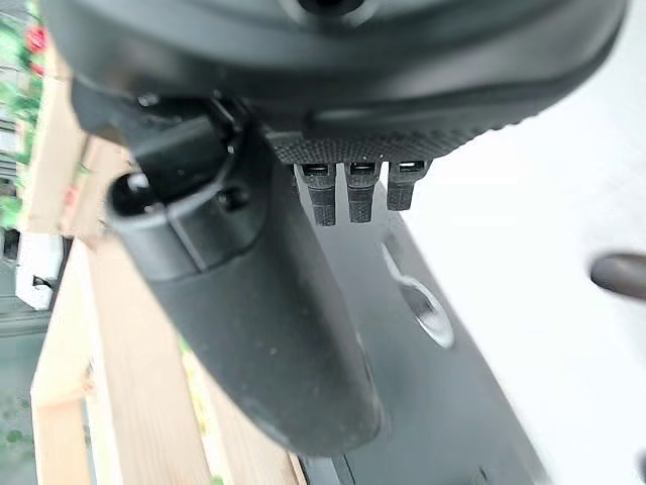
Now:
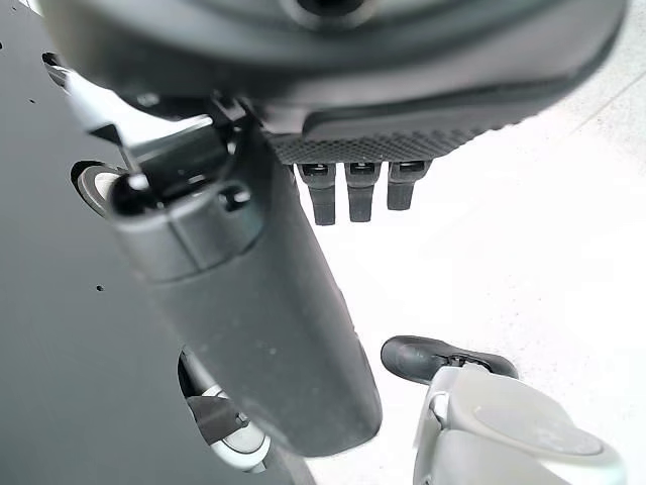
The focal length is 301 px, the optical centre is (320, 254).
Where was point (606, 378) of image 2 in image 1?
out of view
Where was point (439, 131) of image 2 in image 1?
on the gripper
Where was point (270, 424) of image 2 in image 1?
on the gripper
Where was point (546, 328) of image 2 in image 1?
out of view
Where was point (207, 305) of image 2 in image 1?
on the gripper
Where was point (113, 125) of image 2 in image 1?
on the gripper
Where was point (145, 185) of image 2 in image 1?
on the gripper
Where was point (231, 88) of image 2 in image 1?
on the gripper
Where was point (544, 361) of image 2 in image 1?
out of view
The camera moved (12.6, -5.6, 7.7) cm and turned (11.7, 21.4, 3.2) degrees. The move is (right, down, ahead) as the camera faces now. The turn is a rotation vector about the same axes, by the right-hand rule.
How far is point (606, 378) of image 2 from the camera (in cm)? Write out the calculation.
Same point in image 1: out of view, so can't triangulate
Depth by eye ~ 40.9 cm
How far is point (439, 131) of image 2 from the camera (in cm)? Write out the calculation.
Same point in image 1: it moves with the camera, so can't triangulate
Depth by eye ~ 6.3 cm
